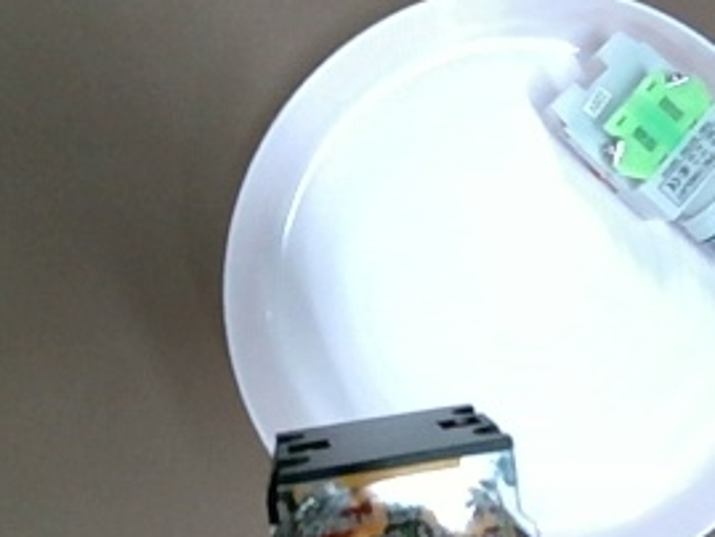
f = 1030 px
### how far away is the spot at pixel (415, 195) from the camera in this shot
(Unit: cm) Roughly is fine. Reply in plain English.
Relative to the camera, the spot at pixel (415, 195) sits at a depth of 32 cm.

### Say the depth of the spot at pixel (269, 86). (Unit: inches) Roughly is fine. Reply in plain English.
Seen from the camera, the spot at pixel (269, 86) lies at a depth of 13 in.

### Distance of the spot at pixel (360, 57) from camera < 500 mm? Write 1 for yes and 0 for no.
1

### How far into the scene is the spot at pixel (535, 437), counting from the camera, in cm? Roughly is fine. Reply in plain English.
The spot at pixel (535, 437) is at a depth of 32 cm.

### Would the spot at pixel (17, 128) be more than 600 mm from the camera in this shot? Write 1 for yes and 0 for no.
0

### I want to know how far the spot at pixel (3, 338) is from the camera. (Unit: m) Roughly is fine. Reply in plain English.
Seen from the camera, the spot at pixel (3, 338) lies at a depth of 0.32 m.

